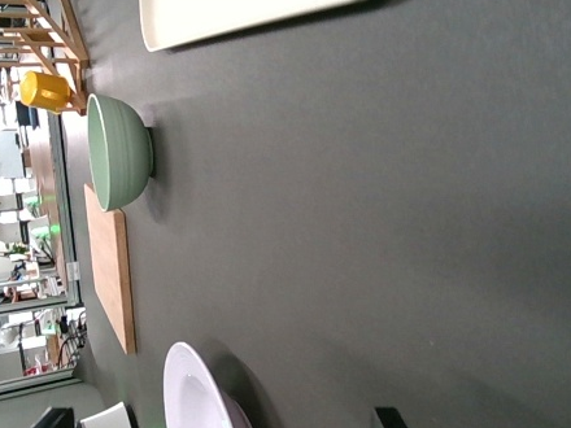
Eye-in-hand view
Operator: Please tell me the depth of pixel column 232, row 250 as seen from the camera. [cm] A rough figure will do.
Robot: 39 cm.
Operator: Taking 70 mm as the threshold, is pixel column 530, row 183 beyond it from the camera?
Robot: Yes.
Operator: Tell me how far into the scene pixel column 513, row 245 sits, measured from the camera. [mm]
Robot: 172 mm.
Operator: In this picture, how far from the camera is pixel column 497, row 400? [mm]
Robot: 182 mm.
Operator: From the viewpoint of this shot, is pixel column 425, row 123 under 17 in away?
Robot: Yes.
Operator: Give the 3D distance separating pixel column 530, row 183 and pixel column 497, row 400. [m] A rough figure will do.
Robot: 0.08 m.
